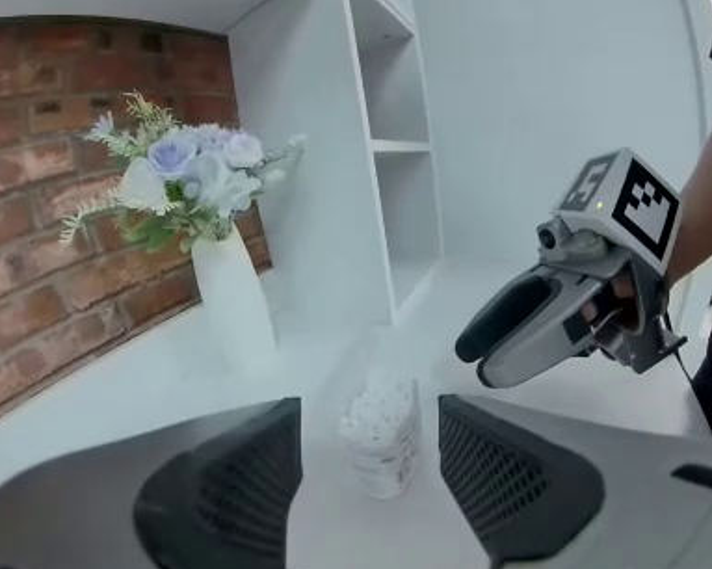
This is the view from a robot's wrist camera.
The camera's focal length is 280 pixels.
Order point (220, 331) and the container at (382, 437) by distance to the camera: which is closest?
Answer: the container at (382, 437)
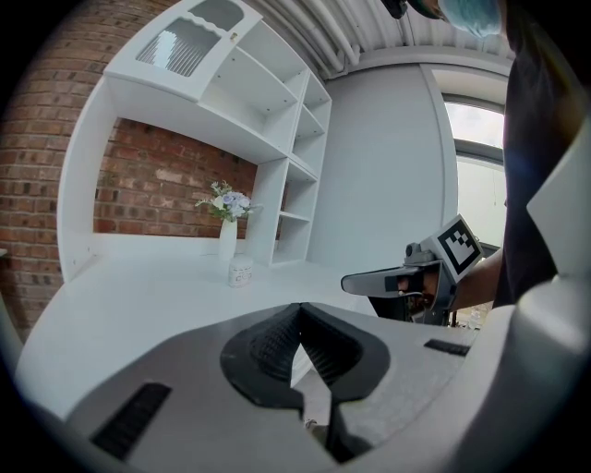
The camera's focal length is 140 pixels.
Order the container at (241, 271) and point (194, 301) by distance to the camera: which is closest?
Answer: point (194, 301)
